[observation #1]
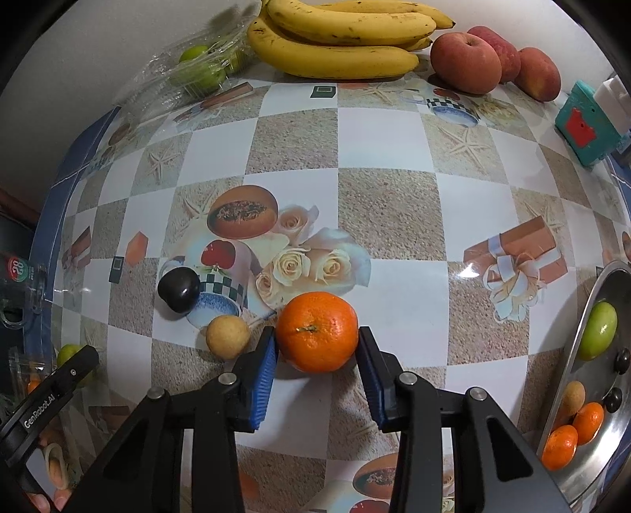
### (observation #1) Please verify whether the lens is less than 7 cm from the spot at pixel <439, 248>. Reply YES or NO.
NO.

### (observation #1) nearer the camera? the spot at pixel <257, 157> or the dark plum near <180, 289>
The dark plum near <180, 289>.

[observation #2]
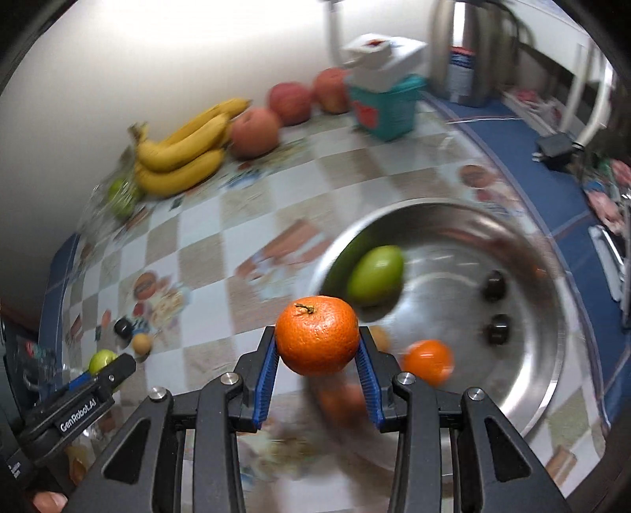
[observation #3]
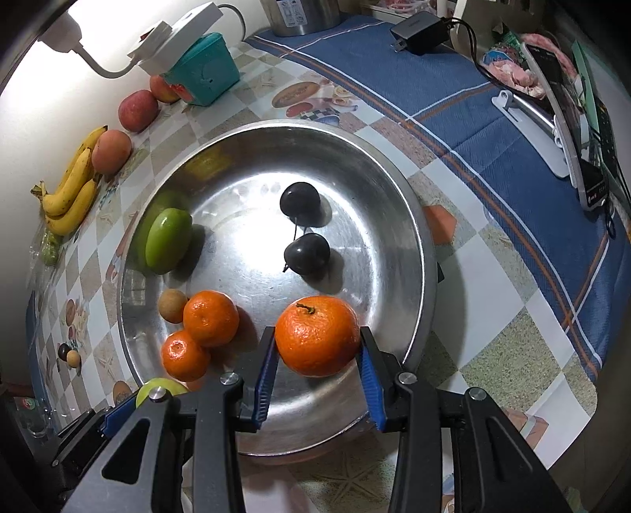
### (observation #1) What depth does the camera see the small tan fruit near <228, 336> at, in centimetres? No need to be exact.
12 cm.

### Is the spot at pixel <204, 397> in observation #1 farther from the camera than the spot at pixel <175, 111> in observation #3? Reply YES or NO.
NO.

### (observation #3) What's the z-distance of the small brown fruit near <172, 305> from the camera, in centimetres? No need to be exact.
15 cm.

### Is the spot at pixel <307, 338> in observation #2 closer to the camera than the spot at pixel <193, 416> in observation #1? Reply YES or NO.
NO.

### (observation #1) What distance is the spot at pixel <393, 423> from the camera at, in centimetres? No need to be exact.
6 cm.

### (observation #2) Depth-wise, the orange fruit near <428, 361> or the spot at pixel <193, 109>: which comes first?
The orange fruit near <428, 361>.

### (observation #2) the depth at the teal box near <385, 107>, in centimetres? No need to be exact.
23 cm.

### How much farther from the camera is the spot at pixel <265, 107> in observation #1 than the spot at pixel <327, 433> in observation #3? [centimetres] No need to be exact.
7 cm.

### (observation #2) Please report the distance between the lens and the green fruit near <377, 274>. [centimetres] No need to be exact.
18 cm.

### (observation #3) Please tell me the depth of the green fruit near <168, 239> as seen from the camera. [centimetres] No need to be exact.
16 cm.

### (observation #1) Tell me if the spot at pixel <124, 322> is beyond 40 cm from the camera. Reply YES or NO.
NO.

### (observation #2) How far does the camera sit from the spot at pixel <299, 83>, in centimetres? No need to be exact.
30 cm.

